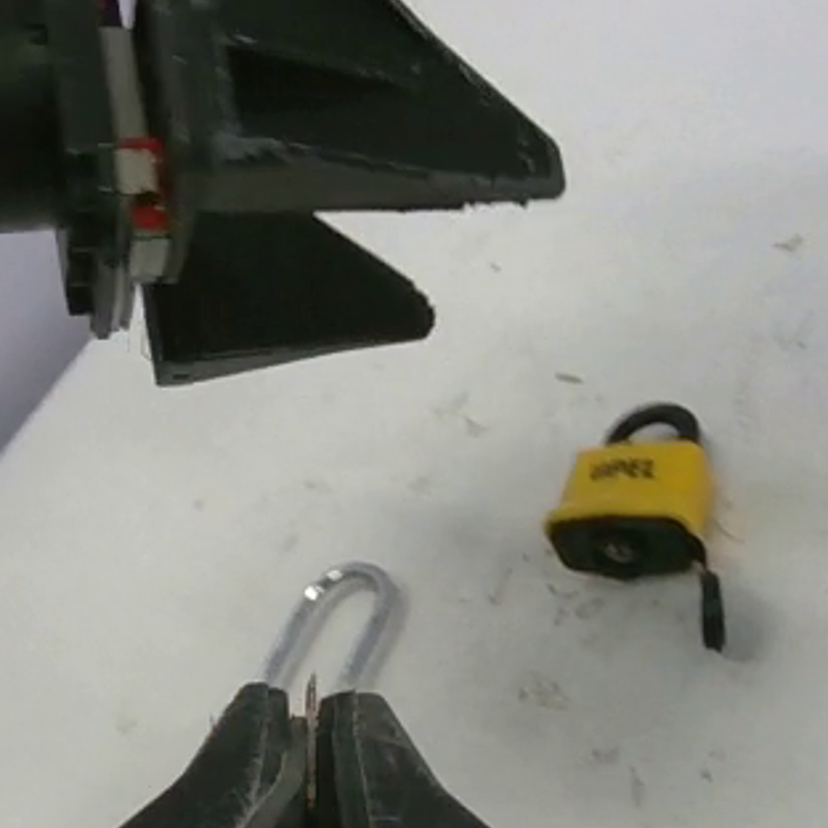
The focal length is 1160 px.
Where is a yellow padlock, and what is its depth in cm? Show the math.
Position in the image: (627, 521)
Opposite edges: (547, 535), (709, 525)
Apparent size = sqrt((709 - 547)**2 + (535 - 525)**2) = 162 px
Physical size ~ 5.0 cm
Distance = focal length * physical size / apparent size = 1160 * 5.0 / 162 = 35.8 cm
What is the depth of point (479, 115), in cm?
23.7
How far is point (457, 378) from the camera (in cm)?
49.4
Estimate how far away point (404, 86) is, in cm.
23.3
